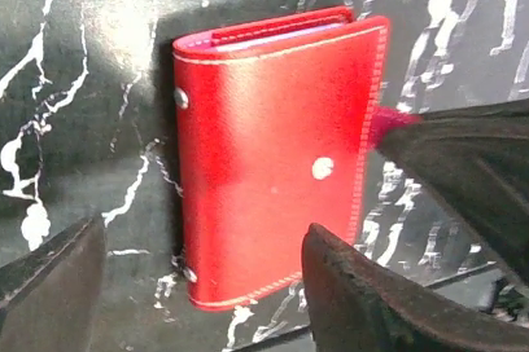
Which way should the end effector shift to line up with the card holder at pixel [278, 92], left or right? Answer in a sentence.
Relative to my fingers, the card holder is on my right.
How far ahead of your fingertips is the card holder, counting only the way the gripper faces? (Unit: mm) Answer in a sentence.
Looking down the gripper's axis, the fingertips are behind the card holder by 38mm.
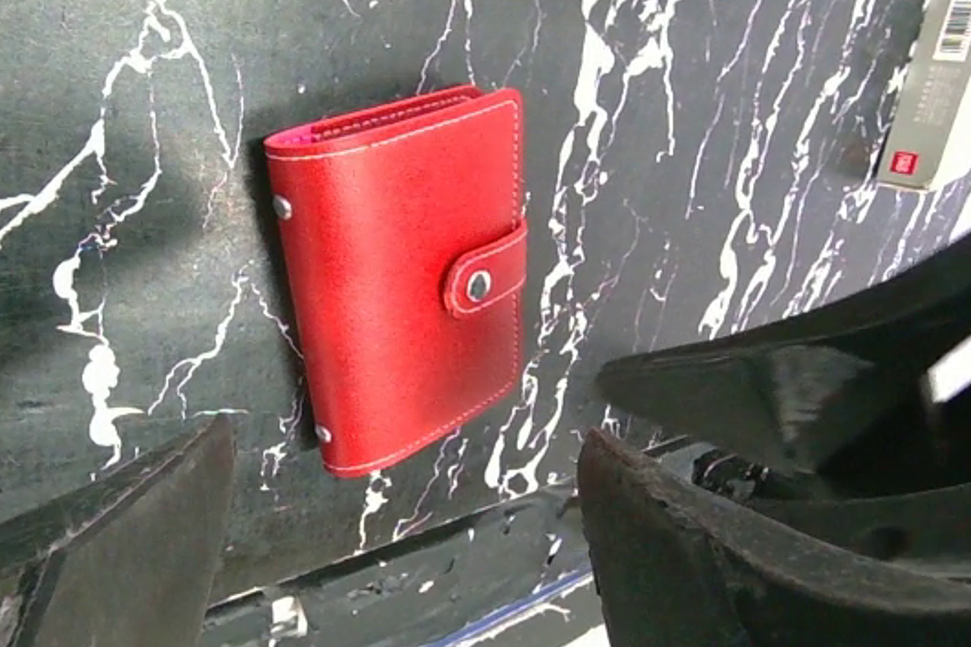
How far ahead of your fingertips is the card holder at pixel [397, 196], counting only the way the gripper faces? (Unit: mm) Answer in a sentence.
Looking down the gripper's axis, the fingertips are behind the card holder by 68mm.
